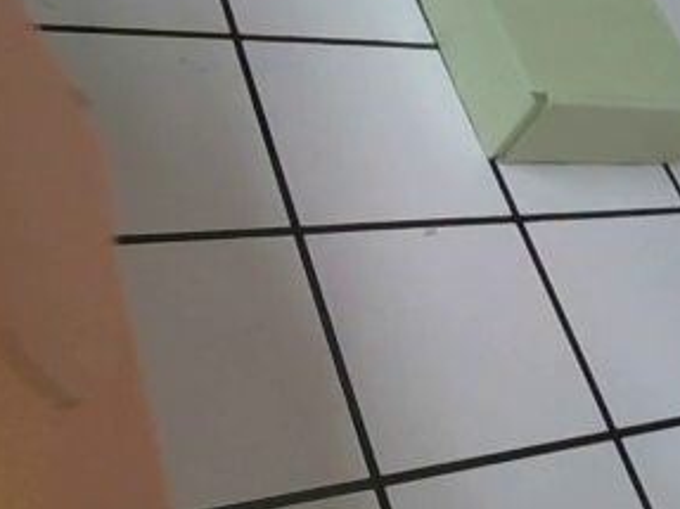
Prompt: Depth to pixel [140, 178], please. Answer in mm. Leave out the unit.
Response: 341

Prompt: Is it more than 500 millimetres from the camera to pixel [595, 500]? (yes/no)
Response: No

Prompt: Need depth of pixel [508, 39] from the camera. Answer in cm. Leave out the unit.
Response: 39.4

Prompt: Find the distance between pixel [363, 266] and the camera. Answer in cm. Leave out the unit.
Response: 35.1

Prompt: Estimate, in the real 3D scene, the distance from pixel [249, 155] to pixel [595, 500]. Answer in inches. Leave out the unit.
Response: 7.1

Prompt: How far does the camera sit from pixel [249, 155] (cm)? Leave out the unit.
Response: 36.4

